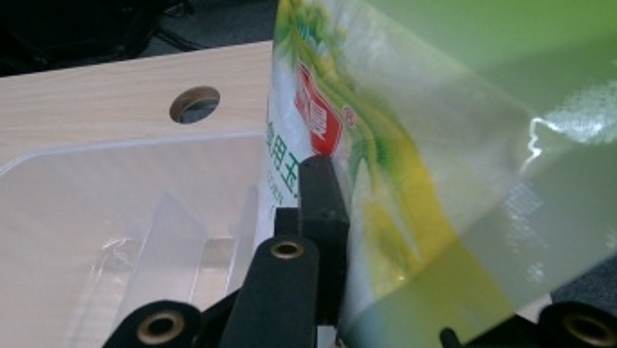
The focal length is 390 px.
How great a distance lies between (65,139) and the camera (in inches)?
14.50

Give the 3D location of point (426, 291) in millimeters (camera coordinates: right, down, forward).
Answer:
(18, 18, 62)

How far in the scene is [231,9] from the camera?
1730mm

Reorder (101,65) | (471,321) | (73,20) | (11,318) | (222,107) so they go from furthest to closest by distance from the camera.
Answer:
(73,20)
(101,65)
(222,107)
(11,318)
(471,321)

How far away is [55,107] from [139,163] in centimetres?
26.9

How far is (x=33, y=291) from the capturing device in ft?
0.748

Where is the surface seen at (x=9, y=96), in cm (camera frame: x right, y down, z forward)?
(-34.3, -8.9, 43.5)

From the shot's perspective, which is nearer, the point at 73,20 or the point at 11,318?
the point at 11,318

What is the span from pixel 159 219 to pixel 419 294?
0.182 m

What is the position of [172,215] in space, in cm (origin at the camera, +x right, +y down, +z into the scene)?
(-7.9, 2.4, 22.7)

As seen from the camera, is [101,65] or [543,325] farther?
[101,65]

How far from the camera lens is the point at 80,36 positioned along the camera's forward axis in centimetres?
150.8

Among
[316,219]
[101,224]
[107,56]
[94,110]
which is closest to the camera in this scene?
[316,219]

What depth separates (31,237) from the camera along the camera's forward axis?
0.228 m

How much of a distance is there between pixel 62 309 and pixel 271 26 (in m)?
1.512

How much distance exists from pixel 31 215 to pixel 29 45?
1.637 meters

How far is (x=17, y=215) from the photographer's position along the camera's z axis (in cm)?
21.9

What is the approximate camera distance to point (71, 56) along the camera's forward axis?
1561 millimetres

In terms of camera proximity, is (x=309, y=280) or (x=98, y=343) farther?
(x=98, y=343)

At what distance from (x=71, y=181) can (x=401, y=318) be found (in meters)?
0.227

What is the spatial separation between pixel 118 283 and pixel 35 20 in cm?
159.7

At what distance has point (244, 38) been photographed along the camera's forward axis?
157.9cm

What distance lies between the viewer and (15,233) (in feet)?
0.717
